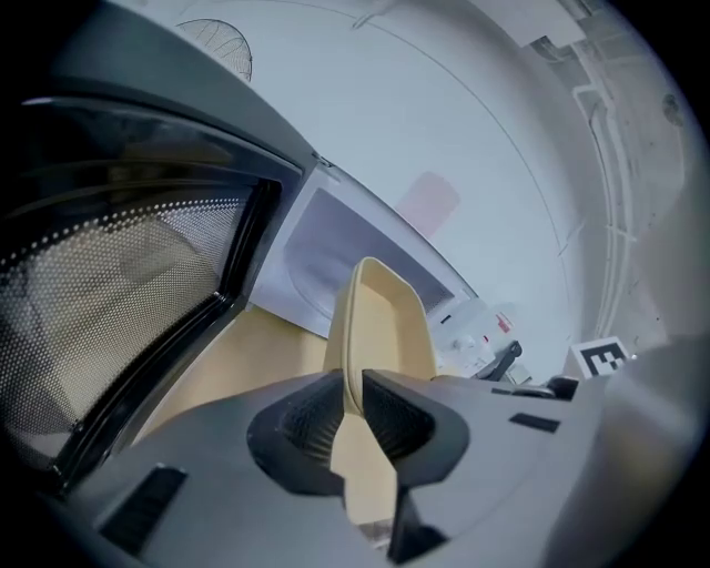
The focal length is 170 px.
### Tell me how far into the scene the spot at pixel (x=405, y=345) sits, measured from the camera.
About 195 millimeters

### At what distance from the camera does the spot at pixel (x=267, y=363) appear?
About 231 millimeters

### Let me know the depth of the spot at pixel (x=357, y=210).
About 200 millimeters

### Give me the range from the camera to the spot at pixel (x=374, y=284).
About 214 millimeters

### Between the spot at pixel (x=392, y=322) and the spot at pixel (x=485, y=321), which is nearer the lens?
The spot at pixel (x=392, y=322)

